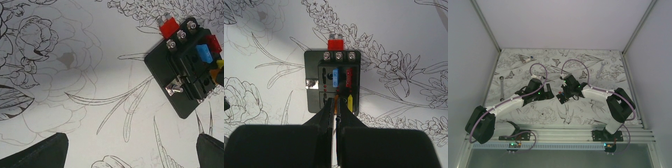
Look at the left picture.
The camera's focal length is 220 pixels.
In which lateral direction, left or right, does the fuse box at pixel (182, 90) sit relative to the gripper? right
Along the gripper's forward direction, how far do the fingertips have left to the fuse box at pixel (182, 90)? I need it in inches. 3.3
